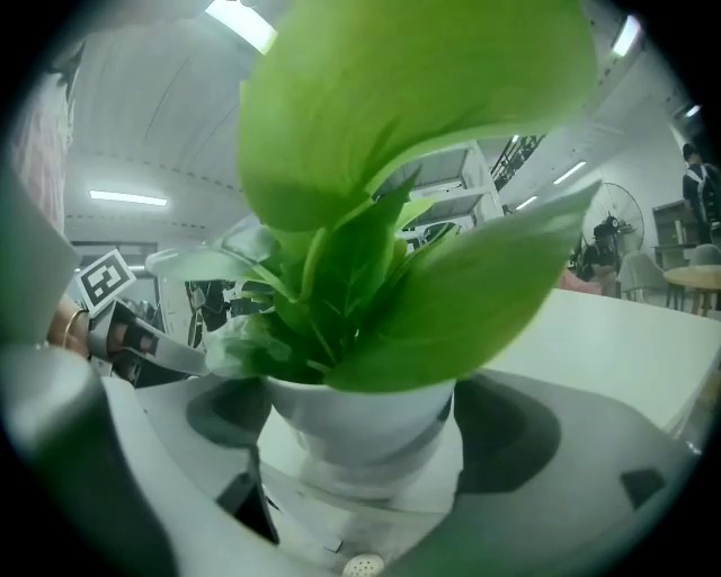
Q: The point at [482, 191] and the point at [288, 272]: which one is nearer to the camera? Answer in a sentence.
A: In the comparison between the point at [482, 191] and the point at [288, 272], the closer to the camera is the point at [288, 272].
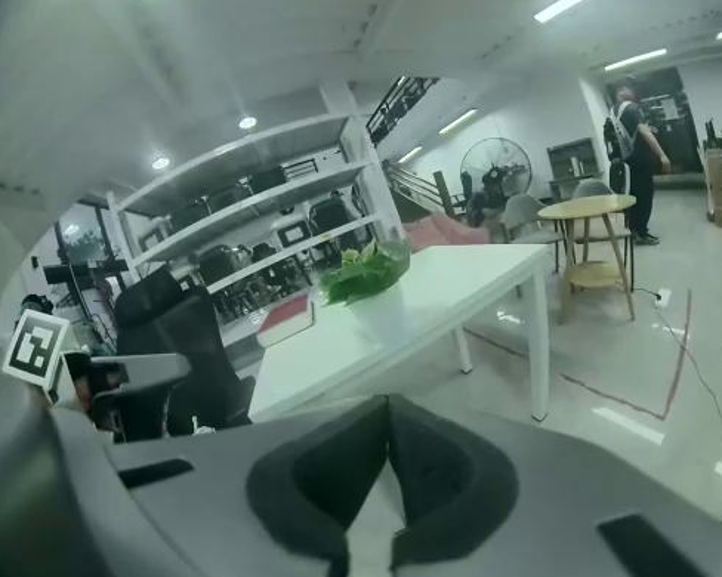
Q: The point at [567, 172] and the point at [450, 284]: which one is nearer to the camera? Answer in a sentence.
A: In the comparison between the point at [567, 172] and the point at [450, 284], the closer to the camera is the point at [450, 284].
